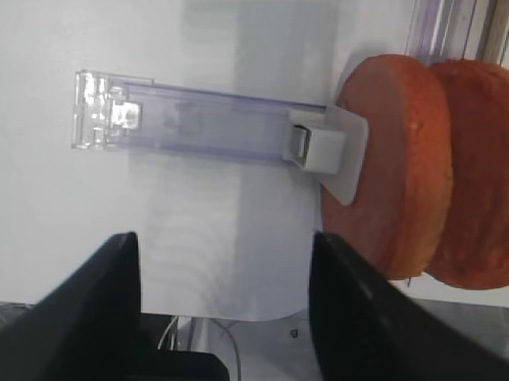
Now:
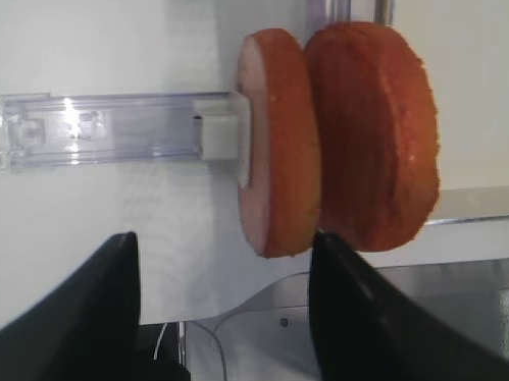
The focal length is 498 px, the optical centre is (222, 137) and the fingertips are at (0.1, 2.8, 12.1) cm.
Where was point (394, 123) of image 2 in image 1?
out of view
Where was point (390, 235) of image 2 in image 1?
[495, 277]
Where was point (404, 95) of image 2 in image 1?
out of view
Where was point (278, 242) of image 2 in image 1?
[392, 267]
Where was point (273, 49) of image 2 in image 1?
[412, 77]
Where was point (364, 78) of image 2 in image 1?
[493, 120]
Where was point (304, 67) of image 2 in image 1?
[445, 101]
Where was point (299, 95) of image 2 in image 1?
[440, 127]
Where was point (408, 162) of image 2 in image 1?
out of view
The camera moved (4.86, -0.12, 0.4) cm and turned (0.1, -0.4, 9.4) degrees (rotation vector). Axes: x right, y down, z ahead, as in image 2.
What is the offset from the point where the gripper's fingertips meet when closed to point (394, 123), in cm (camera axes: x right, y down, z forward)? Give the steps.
Match in image 1: out of view, so can't triangulate
Estimated depth ≈ 17.1 cm
Right of the camera = (x - centre x) * depth / focal length = (394 - 222) * 17.1 / 498 = 5.9 cm
Down from the camera = (y - centre y) * depth / focal length = (123 - 137) * 17.1 / 498 = -0.5 cm
Offset = (right, down, depth) - fingertips = (5.9, -0.5, 17.1) - (0.1, 2.8, 12.1) = (5.8, -3.3, 5.0) cm
Would closing now pinch that exact spot? no
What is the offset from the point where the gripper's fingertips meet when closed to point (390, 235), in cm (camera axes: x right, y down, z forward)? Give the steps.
Match in image 1: (495, 277)
Lens distortion: small
Without the rotation = (495, 277) rotated by (-0.1, 0.4, -9.4) degrees = (519, 232)
Disparity in x = 519 - 390 = 129 px
Pixels from centre = 519 - 222 = 297 px
Depth = (focal length * move right - pixels from centre * move ahead) / disparity = (498 * 4.86 - 297 * 0.4) / 129 = (2420.28 - 118.8) / 129 = 2301.48 / 129 = 17.8 cm
Right of the camera = (x - centre x) * depth / focal length = (390 - 222) * 17.8 / 498 = 6.0 cm
Down from the camera = (y - centre y) * depth / focal length = (235 - 137) * 17.8 / 498 = 3.5 cm
Offset = (right, down, depth) - fingertips = (6.0, 3.5, 17.8) - (0.1, 2.8, 12.1) = (5.9, 0.7, 5.7) cm
Would closing now pinch that exact spot? no
